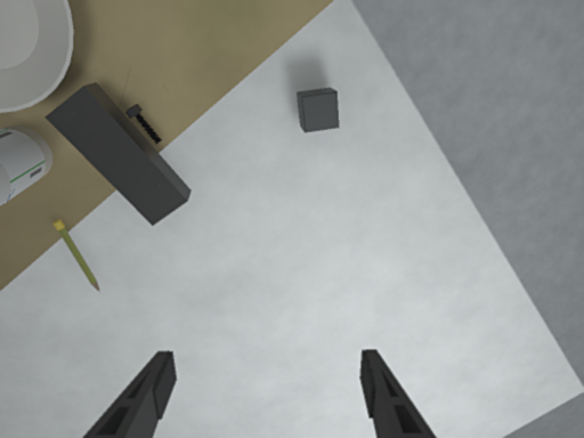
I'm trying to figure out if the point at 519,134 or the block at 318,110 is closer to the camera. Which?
the block at 318,110

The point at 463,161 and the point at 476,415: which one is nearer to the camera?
the point at 476,415

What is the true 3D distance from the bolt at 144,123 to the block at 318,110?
15.9 cm

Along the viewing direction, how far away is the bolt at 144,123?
34.2 cm

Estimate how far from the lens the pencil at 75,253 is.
39.0 cm

